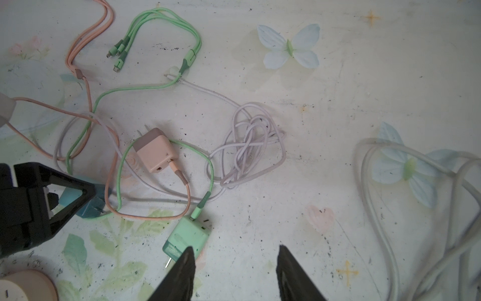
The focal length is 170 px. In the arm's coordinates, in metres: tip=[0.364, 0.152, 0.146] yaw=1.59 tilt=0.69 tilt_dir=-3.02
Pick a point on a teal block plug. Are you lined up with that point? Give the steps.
Teal block plug: at (191, 234)
Going straight down, the gripper lands at: (242, 222)
Offset right in the image ~ -0.060 m
Offset up in the image ~ -0.010 m
Image right, in the arm's axes = (cos(yaw), sin(yaw)) = (cos(1.59), sin(1.59)) = (-0.019, 1.000)
Image up, in the arm's axes = (-sin(yaw), cos(yaw)) = (-1.000, -0.019)
Move = offset right * image right + offset up * image up = -0.060 * (-0.019, 1.000) + (-0.010) * (-1.000, -0.019) = (0.011, -0.060) m
Target = tip + move = (0.364, 0.152) + (0.011, -0.060) = (0.375, 0.092) m
Length of the move = sqrt(0.011**2 + (-0.060)**2) = 0.061 m
Lined up (within 0.02 m)? 0.061 >= 0.02, so no
